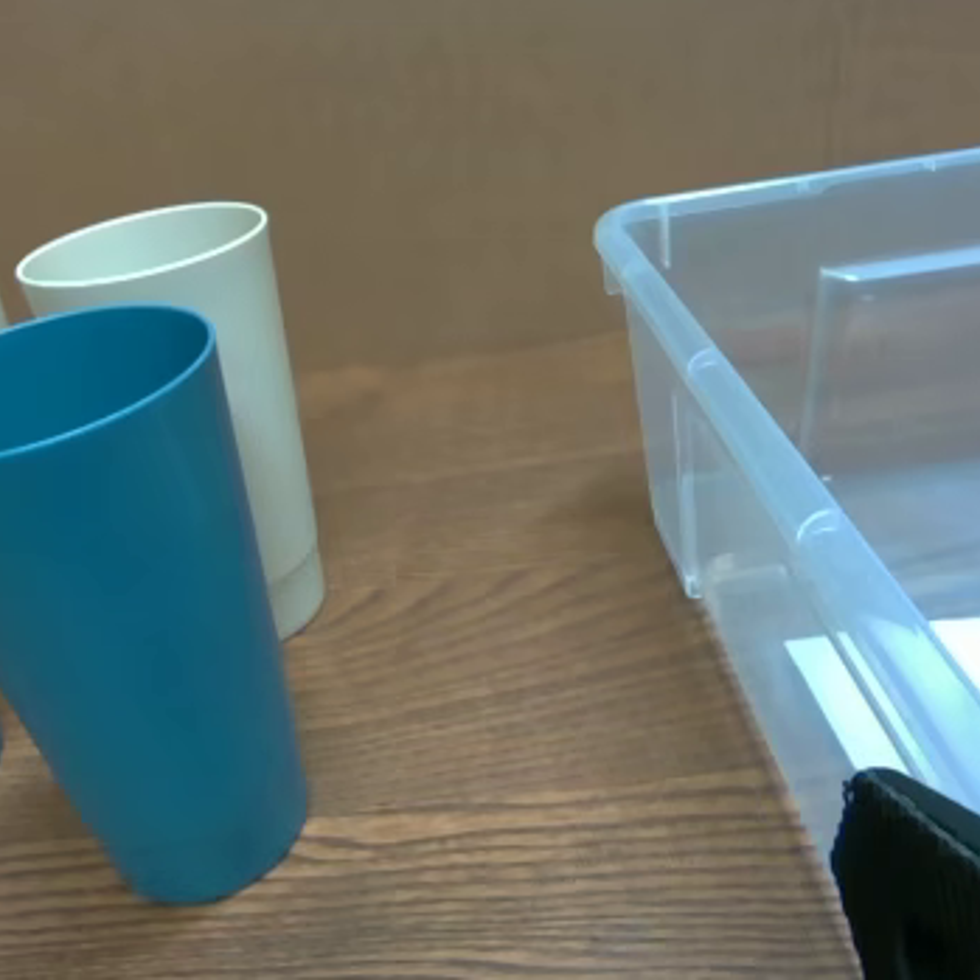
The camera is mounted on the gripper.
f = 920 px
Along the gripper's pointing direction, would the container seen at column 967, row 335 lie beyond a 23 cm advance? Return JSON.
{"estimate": true}
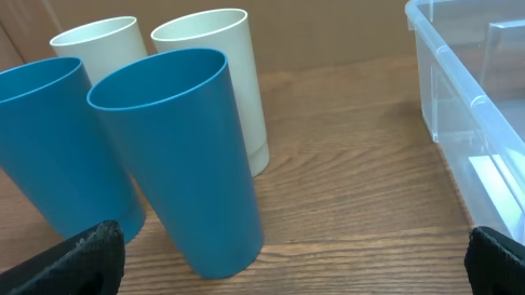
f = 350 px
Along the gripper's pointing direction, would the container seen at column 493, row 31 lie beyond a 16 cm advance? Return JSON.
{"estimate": true}
